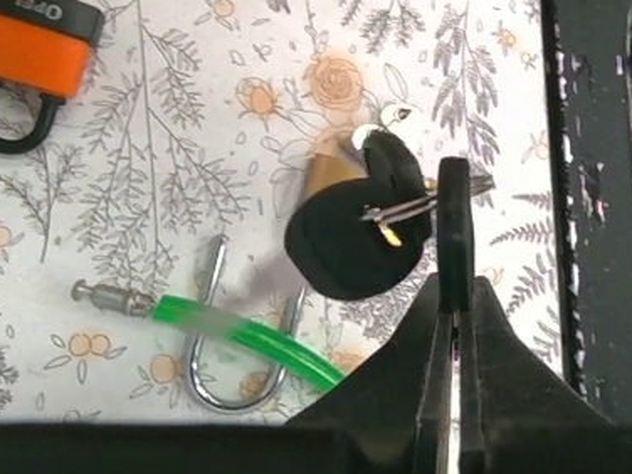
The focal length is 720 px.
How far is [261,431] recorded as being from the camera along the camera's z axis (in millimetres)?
35

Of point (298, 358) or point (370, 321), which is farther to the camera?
point (370, 321)

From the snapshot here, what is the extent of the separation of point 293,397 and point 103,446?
32.7 centimetres

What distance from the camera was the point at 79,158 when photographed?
0.35 meters

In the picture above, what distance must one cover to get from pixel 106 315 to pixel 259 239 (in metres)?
0.07

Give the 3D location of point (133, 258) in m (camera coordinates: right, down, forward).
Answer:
(-0.080, 0.009, 0.354)

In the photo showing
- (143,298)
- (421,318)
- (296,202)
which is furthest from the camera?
(296,202)

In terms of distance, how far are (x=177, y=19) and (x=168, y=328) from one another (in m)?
0.15

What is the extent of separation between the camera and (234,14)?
0.36m

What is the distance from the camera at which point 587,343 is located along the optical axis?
371 mm

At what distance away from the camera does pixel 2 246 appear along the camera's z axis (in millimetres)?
350

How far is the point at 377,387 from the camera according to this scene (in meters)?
0.09

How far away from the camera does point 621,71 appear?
0.38m

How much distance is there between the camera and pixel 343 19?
1.212ft

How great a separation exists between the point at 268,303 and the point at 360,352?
0.166 feet

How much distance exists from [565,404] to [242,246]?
0.28 metres

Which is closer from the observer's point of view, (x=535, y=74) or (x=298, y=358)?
(x=298, y=358)

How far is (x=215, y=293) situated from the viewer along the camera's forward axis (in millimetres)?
356

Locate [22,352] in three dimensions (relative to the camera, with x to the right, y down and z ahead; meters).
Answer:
(-0.124, 0.049, 0.348)

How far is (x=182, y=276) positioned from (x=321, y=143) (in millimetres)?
91

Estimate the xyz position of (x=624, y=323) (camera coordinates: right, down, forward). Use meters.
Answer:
(0.167, 0.048, 0.374)

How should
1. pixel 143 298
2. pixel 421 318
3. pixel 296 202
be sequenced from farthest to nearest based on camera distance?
pixel 296 202 → pixel 143 298 → pixel 421 318

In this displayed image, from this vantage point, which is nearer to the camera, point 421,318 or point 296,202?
point 421,318
